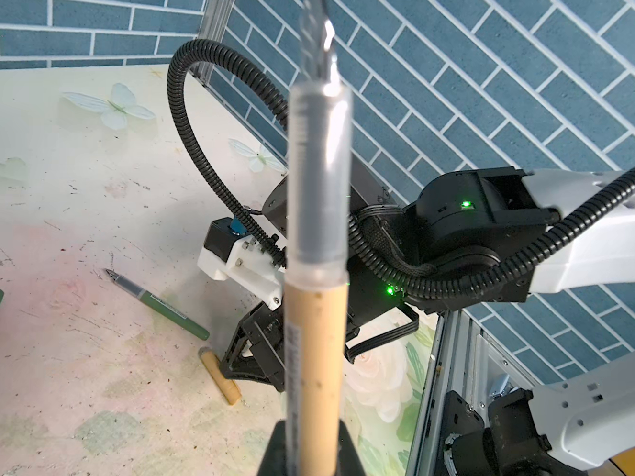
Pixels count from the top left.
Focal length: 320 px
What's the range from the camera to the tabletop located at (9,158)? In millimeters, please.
350
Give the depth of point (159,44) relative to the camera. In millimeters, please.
592
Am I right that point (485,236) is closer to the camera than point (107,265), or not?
Yes.
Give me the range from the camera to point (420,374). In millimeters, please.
508
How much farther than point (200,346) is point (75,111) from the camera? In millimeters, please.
95
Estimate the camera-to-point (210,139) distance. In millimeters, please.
561
